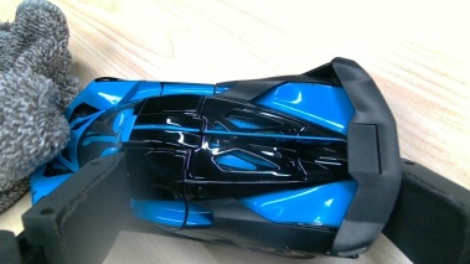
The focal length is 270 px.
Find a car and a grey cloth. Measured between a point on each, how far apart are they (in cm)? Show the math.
Car: at (262, 159), depth: about 8.7 cm
Grey cloth: at (19, 89), depth: about 10.4 cm
Offset in the image plane: about 9.6 cm
Depth offset = 10.4 - 8.7 = 1.7 cm
Distance = sqrt(offset in the image plane^2 + depth offset^2) = sqrt(9.6^2 + 1.7^2) = 9.7 cm
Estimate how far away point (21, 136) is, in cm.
10.1
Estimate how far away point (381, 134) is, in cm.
8.0
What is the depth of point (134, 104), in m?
0.10
